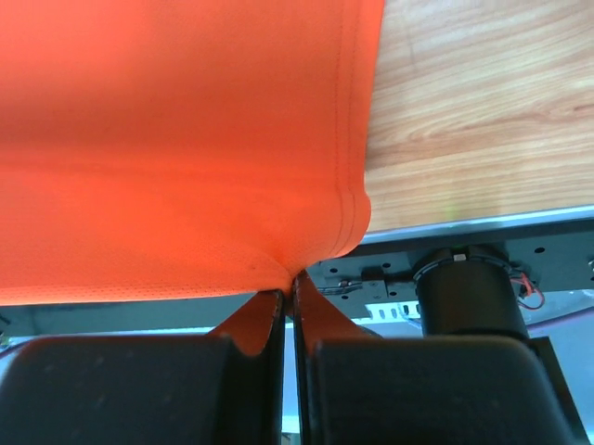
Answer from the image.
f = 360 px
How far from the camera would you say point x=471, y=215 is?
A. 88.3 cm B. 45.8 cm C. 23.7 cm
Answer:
C
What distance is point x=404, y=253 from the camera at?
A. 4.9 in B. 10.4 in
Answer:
B
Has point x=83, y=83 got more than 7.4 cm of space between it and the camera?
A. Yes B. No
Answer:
A
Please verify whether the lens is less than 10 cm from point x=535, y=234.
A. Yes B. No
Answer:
B
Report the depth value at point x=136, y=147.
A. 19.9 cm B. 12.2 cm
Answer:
A
